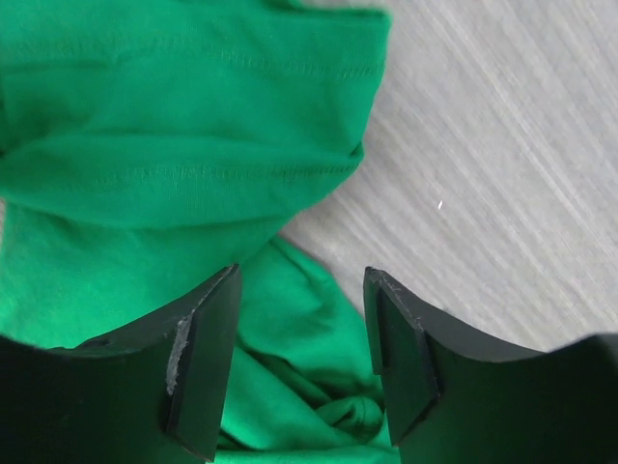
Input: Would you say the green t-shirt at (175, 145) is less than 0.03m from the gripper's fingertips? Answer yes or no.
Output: No
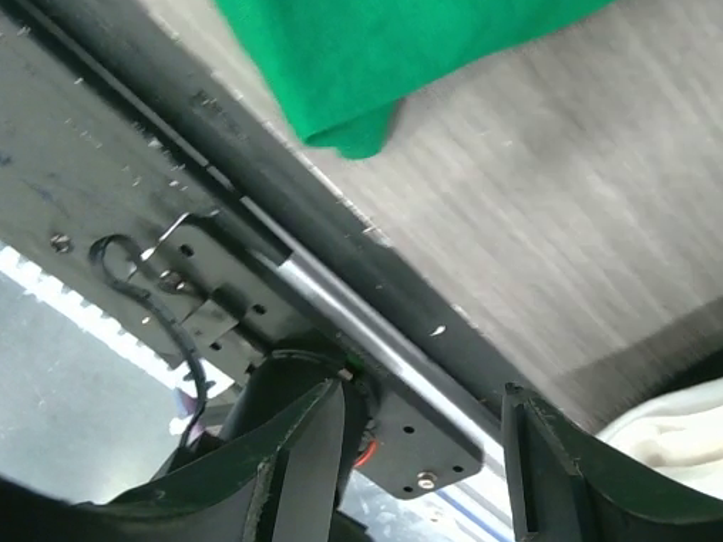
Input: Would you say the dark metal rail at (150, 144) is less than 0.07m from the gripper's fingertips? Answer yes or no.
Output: No
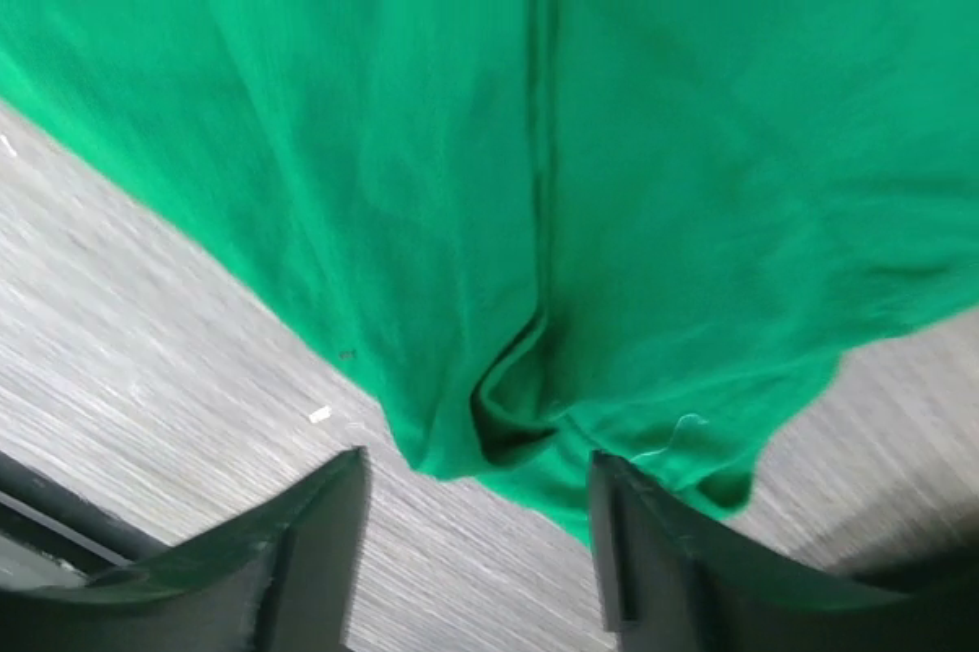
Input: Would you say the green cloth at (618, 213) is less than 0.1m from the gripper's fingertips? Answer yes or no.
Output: Yes
